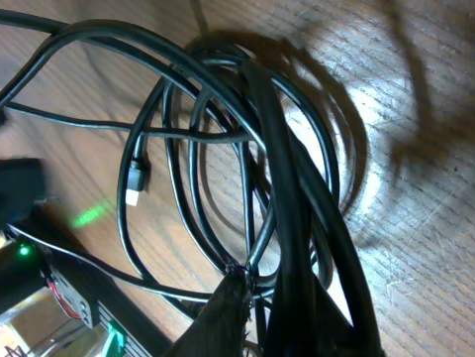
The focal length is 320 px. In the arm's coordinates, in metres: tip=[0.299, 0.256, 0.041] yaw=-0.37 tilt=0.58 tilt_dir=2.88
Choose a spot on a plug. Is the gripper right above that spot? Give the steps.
Plug: pixel (139, 169)
Going straight down, the gripper lands at: (331, 211)
Error right in the picture ≈ -0.125 m
Error up in the picture ≈ -0.014 m (measured in the arm's xy plane; from this camera angle, the point appears above the landing spot)
Picture right, in the arm's axes = (cos(yaw), sin(yaw)) = (cos(-0.37), sin(-0.37)) = (0.932, -0.362)
Picture up, in the arm's axes = (-sin(yaw), cos(yaw)) = (0.362, 0.932)
Move = error right · picture right + error up · picture up = -0.125 · (0.932, -0.362) + (-0.014) · (0.362, 0.932) = (-0.122, 0.032) m
New position = tip + move = (0.299, 0.256) + (-0.122, 0.032) = (0.177, 0.288) m
Distance to move = √((-0.122)² + 0.032²) = 0.126 m
Lined up (within 0.02 m)? 0.126 ≥ 0.02, so no
